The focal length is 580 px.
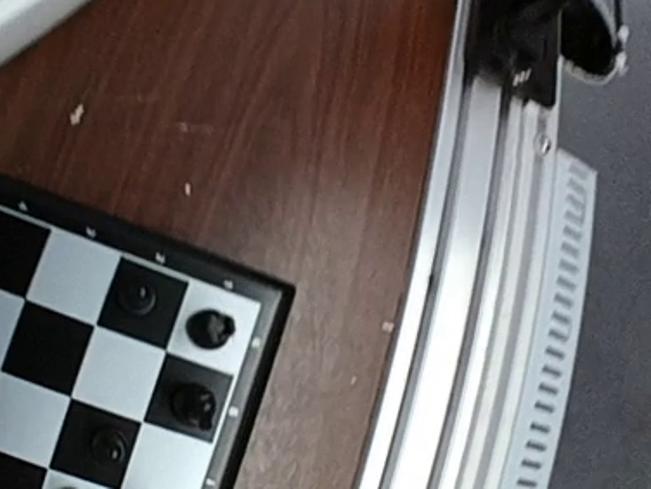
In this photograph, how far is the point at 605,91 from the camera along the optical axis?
39.3 centimetres

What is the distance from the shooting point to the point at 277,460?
25.8 centimetres

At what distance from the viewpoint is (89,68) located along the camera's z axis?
10.06 inches

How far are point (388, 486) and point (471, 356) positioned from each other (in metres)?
0.083

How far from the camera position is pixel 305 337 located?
0.274 metres

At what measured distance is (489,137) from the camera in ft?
1.114

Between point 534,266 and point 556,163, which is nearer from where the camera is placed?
point 534,266

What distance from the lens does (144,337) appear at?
22.9 cm

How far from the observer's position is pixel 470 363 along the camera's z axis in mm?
306

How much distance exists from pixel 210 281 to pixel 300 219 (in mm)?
60

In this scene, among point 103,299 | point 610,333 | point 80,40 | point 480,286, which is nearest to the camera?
point 103,299

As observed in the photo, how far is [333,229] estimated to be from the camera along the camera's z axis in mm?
289

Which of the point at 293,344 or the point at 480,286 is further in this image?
the point at 480,286

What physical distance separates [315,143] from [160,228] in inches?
3.58

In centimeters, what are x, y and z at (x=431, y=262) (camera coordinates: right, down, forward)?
(5.7, 0.9, 30.8)

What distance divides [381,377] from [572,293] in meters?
0.144

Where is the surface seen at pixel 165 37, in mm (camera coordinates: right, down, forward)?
(-78, -105, 273)

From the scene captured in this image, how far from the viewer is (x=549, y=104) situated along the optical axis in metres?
0.360

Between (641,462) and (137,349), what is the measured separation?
13.50 inches

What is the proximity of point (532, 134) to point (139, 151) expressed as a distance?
0.237 metres

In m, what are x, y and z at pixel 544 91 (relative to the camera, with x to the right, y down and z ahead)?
(0.146, -0.101, 0.360)

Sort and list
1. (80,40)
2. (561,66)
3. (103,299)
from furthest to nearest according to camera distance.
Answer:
(561,66)
(80,40)
(103,299)

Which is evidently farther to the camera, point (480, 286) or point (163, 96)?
point (480, 286)
